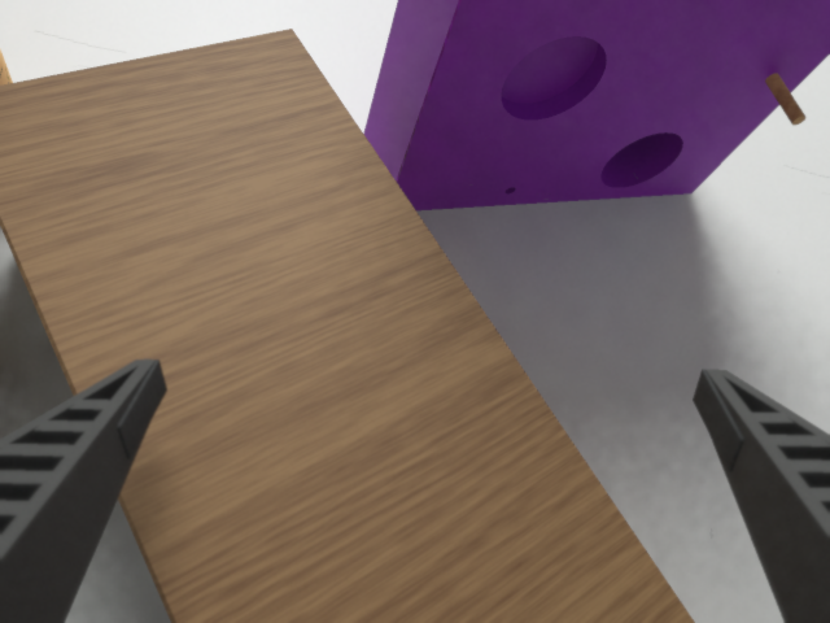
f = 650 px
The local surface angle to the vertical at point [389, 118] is 0°.
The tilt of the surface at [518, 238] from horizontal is 0°.
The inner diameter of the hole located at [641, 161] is 3.4 centimetres.
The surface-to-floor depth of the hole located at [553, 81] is 0.8 centimetres.
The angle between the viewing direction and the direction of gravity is 32°.
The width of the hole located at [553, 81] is 3.5 centimetres.
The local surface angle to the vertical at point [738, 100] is 0°.
